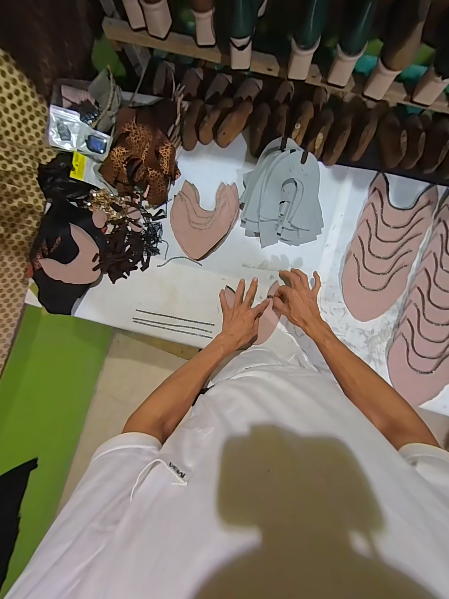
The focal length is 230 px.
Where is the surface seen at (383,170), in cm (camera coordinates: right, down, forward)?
(42.2, -34.0, 61.0)

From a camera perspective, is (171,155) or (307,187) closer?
(307,187)

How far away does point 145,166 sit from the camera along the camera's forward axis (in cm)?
60.8

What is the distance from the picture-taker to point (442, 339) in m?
0.588

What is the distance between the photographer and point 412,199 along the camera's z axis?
60.3 cm

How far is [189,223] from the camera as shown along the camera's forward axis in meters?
0.658

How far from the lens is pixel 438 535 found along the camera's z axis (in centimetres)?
16.2

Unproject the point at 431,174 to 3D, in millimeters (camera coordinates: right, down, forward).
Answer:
(527, -319, 587)

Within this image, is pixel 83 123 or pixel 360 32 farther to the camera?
pixel 83 123

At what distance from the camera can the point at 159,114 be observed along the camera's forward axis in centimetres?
63.6

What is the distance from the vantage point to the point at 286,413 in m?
0.291

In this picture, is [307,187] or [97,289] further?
[97,289]

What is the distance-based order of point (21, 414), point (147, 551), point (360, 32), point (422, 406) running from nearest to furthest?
1. point (147, 551)
2. point (360, 32)
3. point (422, 406)
4. point (21, 414)

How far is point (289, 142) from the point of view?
56.6 cm

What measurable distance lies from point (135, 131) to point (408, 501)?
828 mm

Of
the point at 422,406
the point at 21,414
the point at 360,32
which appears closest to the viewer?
the point at 360,32

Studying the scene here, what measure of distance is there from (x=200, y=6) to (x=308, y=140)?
360mm

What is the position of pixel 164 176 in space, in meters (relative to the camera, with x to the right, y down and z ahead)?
(-0.163, -0.336, 0.630)

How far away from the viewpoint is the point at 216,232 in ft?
2.113

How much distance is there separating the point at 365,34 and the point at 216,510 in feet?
2.535

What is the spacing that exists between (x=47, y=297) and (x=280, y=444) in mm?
747

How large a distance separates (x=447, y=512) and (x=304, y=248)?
54.9 cm

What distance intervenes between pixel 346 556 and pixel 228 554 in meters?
0.074
